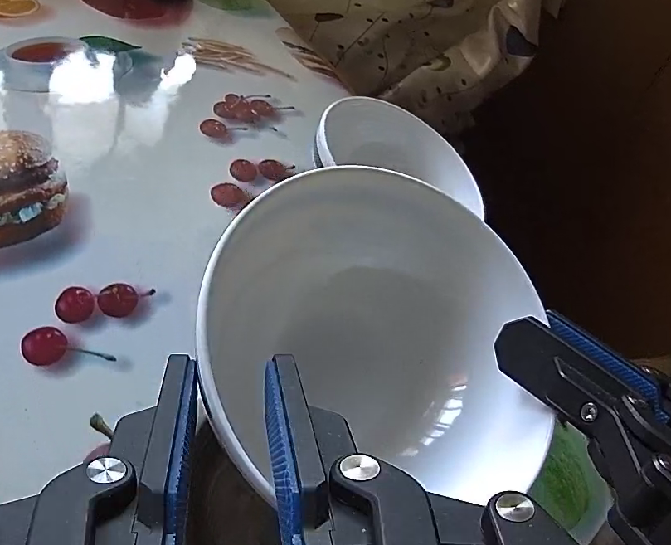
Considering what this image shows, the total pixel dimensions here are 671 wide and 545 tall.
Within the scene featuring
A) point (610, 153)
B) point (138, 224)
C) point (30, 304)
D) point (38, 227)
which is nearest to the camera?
point (30, 304)

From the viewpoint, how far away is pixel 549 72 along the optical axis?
890 mm

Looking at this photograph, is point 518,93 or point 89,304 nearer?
point 89,304

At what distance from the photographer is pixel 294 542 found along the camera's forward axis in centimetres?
7.0

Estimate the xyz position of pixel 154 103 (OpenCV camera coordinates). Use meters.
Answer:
(-0.115, -0.111, 0.304)

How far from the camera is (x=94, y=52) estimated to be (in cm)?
30.6

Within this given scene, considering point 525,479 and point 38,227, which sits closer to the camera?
point 525,479

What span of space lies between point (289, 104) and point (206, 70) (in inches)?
2.70

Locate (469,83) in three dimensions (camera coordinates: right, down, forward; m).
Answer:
(0.174, -0.228, 0.591)

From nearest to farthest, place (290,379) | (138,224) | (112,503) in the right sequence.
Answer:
(112,503), (290,379), (138,224)

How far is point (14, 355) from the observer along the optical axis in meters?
0.181

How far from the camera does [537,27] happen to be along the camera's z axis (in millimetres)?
545

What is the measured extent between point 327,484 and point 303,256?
0.272 feet

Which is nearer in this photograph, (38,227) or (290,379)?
(290,379)

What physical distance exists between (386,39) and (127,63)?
36.5 centimetres

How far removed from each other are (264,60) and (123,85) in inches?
5.26

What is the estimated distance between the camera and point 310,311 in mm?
157

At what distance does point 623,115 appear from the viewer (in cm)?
81.3

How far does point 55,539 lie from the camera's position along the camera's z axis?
5.7cm

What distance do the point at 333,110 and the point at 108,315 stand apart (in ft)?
0.542

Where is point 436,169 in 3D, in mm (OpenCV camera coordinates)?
(67, -65, 322)

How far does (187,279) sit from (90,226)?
0.184 ft

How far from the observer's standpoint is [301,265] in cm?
15.2
